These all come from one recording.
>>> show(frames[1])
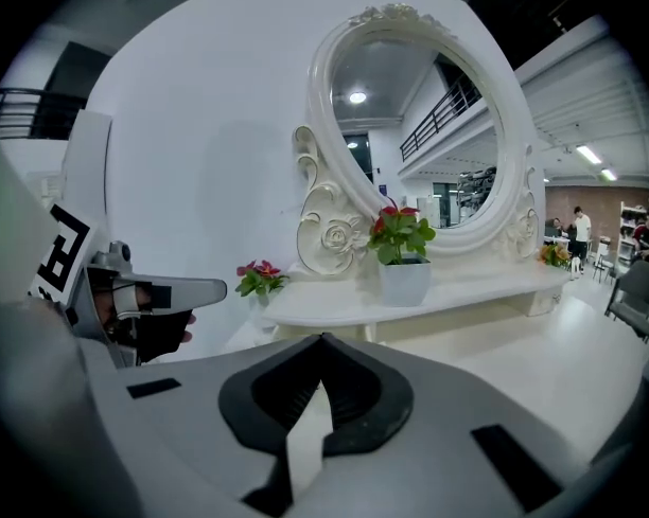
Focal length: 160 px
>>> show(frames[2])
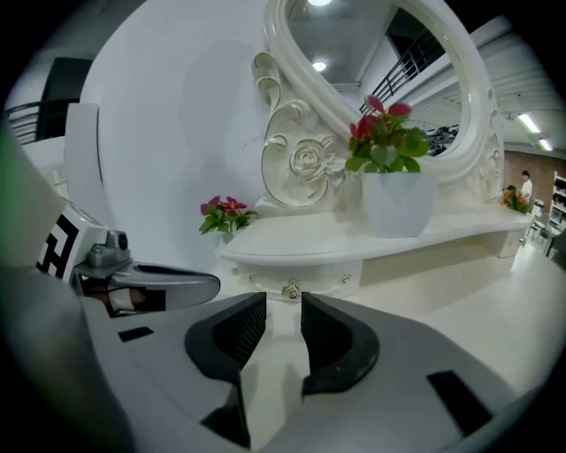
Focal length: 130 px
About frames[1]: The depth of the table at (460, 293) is 21.4cm.
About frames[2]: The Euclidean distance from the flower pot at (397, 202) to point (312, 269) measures 10.8cm.
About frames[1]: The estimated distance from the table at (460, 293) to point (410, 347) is 12.3cm.
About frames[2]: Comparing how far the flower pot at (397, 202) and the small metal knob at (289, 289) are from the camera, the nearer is the flower pot.
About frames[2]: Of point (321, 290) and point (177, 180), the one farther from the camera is point (177, 180).
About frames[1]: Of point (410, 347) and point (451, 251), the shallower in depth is point (410, 347).
